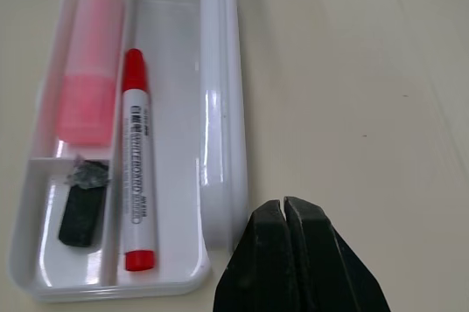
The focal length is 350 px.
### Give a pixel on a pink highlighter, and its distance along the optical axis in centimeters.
[89, 99], 17.9 centimetres

